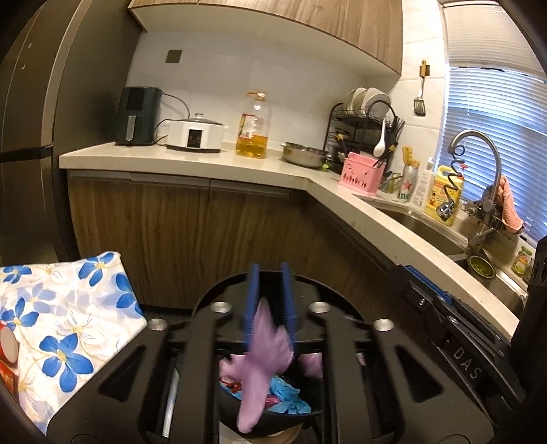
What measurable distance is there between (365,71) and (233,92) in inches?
33.89

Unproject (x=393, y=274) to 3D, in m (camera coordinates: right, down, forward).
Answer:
(0.088, 0.041, 0.127)

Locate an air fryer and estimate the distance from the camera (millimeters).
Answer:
(136, 116), 732 millimeters

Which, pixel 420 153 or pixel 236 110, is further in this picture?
pixel 236 110

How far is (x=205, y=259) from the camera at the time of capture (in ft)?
2.57

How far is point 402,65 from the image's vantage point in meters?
0.81

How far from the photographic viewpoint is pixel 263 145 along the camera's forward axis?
3.261 ft

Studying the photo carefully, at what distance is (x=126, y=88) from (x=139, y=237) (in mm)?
727

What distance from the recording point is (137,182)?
1.971 feet

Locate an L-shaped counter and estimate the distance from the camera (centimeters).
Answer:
(204,160), 66.1 centimeters

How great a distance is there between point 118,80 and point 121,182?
0.71 metres

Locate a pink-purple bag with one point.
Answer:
(263, 348)

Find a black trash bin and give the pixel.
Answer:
(273, 415)

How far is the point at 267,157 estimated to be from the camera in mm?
1127

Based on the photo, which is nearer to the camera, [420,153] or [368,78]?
[420,153]

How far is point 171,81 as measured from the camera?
89.9 centimetres

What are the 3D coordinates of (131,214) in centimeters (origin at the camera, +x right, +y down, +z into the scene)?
(-50.8, -1.0, 63.6)

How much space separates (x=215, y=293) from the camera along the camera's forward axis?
255 millimetres

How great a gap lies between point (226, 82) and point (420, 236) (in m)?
1.23

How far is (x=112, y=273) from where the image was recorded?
0.974ft
